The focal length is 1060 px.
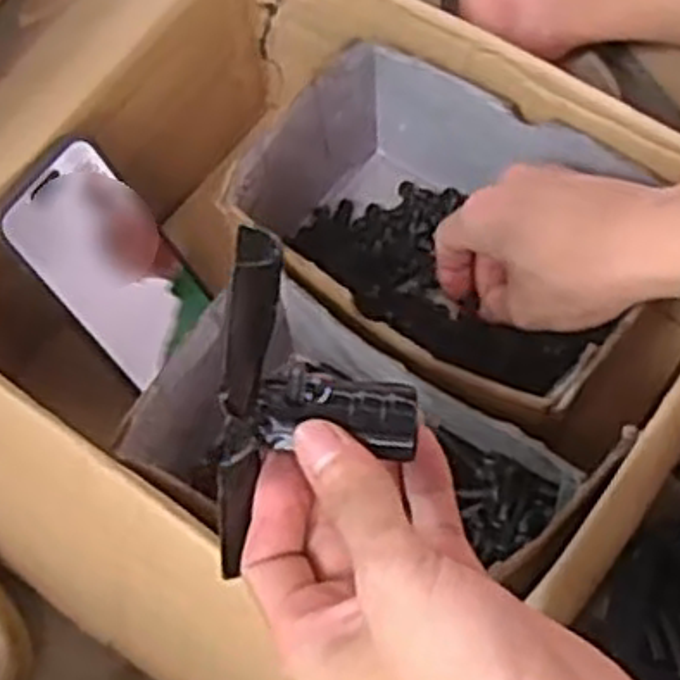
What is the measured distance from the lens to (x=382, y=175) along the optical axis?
2.185 ft

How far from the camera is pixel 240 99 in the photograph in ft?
2.160

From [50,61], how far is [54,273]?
0.141 metres

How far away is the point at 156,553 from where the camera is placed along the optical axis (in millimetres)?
451

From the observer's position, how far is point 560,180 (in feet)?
1.627

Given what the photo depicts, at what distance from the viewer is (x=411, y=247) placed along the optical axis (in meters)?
0.626

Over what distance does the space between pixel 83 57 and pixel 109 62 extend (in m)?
0.023

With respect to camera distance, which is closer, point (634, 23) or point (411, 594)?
point (411, 594)

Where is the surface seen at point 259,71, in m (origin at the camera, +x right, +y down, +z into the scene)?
(-0.051, -0.169, 0.659)

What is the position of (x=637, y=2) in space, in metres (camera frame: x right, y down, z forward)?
(0.168, -0.191, 0.599)

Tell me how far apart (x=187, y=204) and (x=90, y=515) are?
26.1 cm

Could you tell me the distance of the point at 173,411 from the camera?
507 millimetres

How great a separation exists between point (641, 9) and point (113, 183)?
312 mm

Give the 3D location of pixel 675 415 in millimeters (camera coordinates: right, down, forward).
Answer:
(141, 31, 455)

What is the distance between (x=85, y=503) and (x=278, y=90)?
0.331 meters

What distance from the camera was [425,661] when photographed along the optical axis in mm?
282

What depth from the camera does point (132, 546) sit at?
0.455m

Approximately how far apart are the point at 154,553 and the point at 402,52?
30.6cm

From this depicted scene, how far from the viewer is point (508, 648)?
0.916 feet
